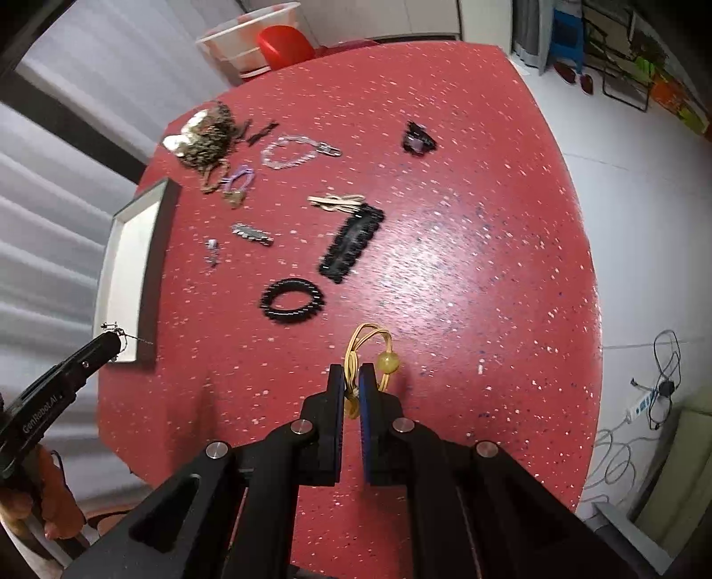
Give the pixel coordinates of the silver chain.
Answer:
[118, 332]

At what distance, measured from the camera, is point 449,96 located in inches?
10.05

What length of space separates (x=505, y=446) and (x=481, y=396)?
5.1 cm

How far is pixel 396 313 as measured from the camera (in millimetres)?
226

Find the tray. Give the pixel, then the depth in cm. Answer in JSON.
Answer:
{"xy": [129, 267], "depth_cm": 36.2}

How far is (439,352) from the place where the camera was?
0.686 ft

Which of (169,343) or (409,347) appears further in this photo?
(169,343)

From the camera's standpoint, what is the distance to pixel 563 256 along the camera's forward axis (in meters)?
0.189

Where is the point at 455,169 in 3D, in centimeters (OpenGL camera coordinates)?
(10.8, 13.5, -23.5)

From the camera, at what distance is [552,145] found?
8.13 inches

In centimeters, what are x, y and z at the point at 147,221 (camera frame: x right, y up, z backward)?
(-35.3, 14.6, -37.2)

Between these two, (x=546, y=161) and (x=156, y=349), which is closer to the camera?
(x=546, y=161)

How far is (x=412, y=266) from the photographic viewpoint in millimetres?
229

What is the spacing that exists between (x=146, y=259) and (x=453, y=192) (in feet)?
1.264

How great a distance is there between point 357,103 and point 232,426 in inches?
16.38

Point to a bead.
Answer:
[389, 362]

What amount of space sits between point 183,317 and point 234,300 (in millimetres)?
89

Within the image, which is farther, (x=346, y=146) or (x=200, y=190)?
(x=200, y=190)

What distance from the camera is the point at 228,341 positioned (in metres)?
0.269

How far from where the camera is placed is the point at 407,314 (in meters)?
0.223

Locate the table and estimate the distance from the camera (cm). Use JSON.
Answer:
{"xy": [490, 267], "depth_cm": 20.9}
